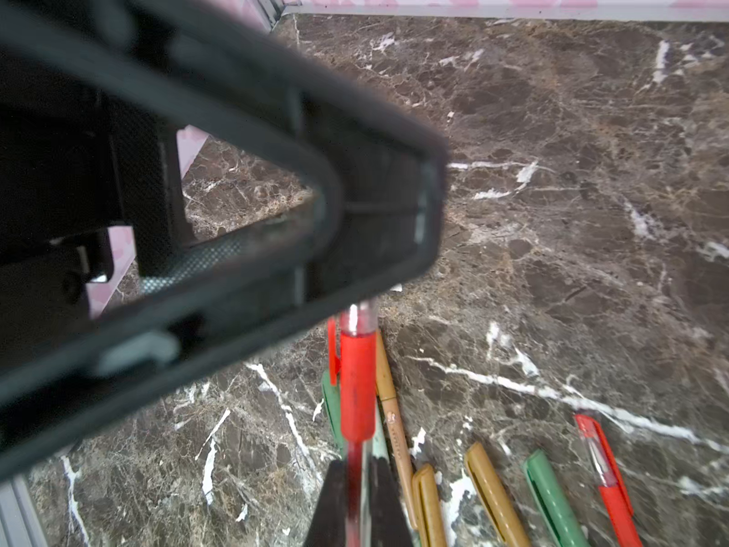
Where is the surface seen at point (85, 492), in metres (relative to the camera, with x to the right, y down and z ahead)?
(-0.314, 0.229, 0.331)

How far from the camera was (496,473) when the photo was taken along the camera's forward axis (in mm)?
207

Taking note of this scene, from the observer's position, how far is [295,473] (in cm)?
25.8

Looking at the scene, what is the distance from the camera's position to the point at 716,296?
20.3 centimetres

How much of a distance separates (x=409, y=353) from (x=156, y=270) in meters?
0.203

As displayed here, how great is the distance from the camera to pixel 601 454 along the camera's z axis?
0.633 feet

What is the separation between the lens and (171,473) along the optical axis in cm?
30.0

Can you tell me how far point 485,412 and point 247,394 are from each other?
216 millimetres

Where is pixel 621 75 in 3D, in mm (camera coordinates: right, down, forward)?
(215, -155, 266)

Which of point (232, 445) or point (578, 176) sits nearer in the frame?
point (578, 176)

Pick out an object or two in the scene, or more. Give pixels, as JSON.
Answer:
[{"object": "slim clear pen", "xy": [357, 389]}]

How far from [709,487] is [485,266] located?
16.9 cm

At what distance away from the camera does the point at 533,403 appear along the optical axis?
0.218 m

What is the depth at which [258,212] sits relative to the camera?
1.200 feet

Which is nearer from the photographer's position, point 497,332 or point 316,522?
point 316,522

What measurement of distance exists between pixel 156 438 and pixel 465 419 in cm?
31.9

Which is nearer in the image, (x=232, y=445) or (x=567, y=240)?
(x=567, y=240)

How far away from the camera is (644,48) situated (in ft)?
0.873
